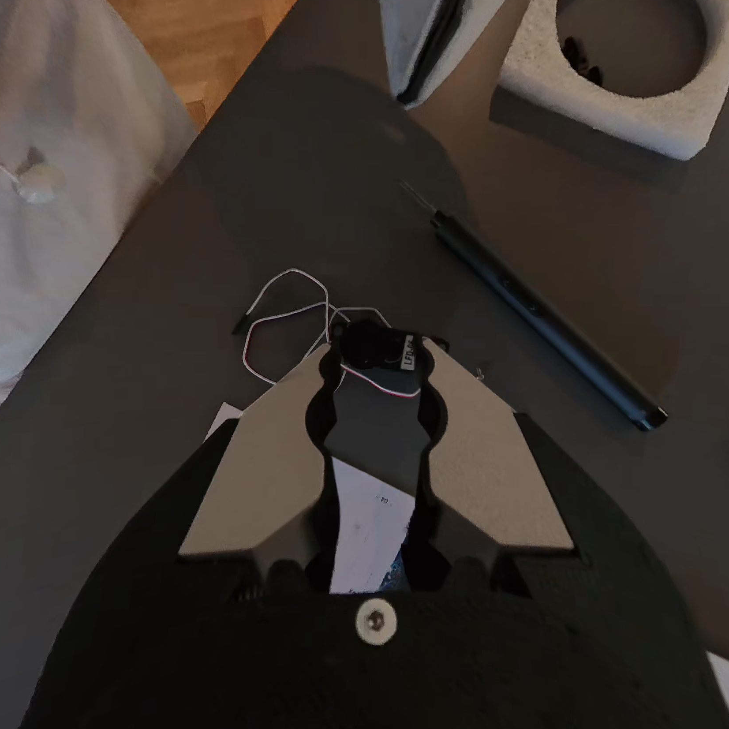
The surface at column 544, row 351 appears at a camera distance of 19.3 centimetres.
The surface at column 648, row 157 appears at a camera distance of 19.8 centimetres.
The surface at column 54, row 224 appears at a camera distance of 19.6 centimetres.
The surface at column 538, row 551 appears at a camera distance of 6.1 centimetres.
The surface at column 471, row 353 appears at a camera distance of 19.6 centimetres.
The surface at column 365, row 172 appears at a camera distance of 20.9 centimetres.
